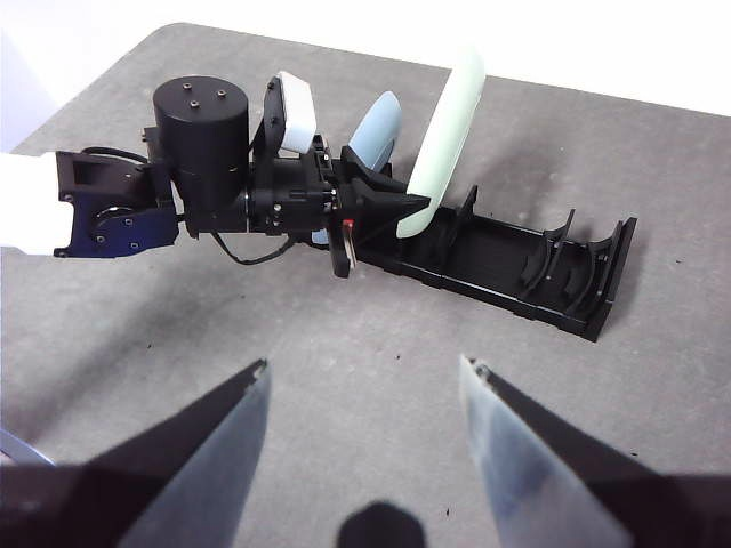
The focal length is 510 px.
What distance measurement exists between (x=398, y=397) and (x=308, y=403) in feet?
0.32

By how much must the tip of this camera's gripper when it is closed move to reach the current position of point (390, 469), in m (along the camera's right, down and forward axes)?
(0.014, 0.165, 0.384)

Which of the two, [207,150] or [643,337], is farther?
[643,337]

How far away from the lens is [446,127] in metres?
0.45

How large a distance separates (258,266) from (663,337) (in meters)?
0.48

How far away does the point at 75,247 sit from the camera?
1.213ft

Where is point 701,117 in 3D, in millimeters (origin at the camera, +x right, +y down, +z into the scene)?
(467, -222, 738)

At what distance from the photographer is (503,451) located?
104 millimetres

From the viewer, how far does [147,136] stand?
0.38m

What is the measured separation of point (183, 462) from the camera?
0.08 meters

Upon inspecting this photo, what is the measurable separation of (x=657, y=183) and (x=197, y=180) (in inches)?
23.03

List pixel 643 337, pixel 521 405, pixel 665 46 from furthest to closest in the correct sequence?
pixel 665 46 → pixel 643 337 → pixel 521 405

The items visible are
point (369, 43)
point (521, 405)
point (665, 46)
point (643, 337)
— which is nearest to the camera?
point (521, 405)

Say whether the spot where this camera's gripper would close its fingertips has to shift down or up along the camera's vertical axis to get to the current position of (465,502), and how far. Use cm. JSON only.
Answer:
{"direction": "down", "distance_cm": 18.6}

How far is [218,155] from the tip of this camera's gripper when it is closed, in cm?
28.7

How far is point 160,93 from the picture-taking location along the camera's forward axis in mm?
348

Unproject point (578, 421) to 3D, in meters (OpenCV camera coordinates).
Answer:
(0.203, 0.149, 0.516)

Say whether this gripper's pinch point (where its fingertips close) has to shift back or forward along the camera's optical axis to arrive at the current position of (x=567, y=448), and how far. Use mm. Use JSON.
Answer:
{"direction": "back", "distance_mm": 35}

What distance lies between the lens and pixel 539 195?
689mm

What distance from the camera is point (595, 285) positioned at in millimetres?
568

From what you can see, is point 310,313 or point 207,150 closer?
point 207,150

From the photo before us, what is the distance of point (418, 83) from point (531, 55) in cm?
18.0

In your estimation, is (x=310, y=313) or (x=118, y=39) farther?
(x=118, y=39)

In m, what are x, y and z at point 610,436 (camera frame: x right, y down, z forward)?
(0.230, 0.160, 0.504)

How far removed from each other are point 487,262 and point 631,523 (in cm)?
57.3

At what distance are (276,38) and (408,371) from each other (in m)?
0.73

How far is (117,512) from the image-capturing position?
6.3 cm
